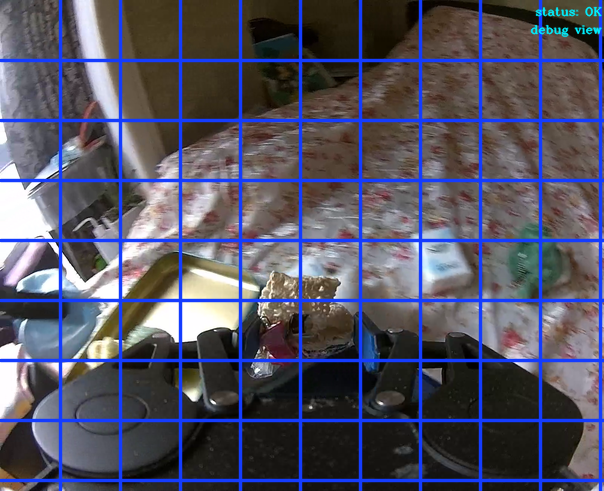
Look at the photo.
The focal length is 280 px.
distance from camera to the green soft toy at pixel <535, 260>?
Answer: 0.226 m
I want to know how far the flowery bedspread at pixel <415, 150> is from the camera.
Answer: 0.485 m
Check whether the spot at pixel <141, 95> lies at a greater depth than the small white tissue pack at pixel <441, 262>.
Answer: yes
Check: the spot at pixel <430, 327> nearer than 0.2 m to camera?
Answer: no
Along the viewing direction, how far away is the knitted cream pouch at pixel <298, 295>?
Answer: 0.119 m
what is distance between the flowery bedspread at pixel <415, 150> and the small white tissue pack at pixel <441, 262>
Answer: 0.289 m
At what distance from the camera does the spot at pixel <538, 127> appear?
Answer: 0.437 m
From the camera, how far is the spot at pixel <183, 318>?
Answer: 0.334 m
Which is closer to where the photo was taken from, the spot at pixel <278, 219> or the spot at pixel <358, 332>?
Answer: the spot at pixel <358, 332>
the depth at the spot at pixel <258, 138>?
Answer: 0.483 m
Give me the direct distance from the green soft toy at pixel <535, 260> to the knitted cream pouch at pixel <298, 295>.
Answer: 0.264 m
